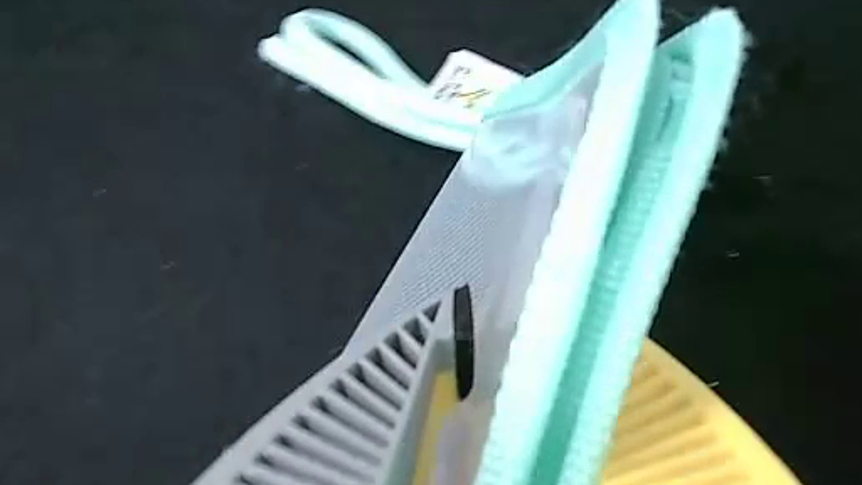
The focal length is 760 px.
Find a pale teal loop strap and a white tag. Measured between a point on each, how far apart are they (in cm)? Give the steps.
Pale teal loop strap: at (393, 100), depth ≈ 27.6 cm
White tag: at (467, 81), depth ≈ 27.5 cm
Offset in the image plane ≈ 2.8 cm
Depth offset = 27.6 − 27.5 = 0.1 cm
Distance = √(offset in the image plane² + depth offset²) = √(2.8² + 0.1²) = 2.8 cm
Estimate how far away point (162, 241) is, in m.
0.275
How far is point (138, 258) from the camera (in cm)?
27.4
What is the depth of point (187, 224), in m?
0.276
